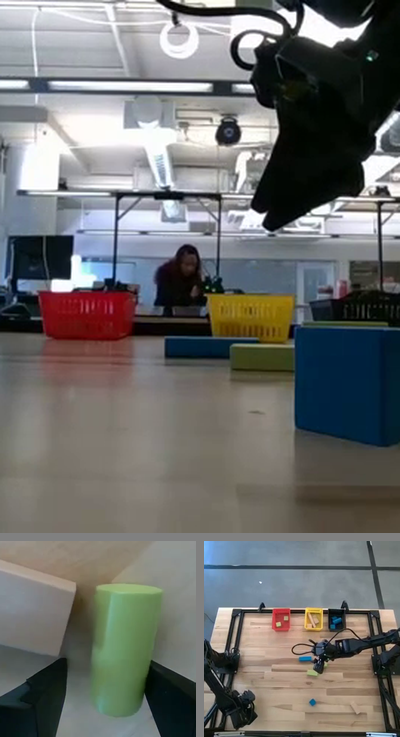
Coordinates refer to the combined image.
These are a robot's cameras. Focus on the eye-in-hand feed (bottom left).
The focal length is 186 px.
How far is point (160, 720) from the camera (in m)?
0.085
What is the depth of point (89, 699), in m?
0.129
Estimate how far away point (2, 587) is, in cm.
7.2
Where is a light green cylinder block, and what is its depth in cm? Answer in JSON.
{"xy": [126, 650], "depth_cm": 8.1}
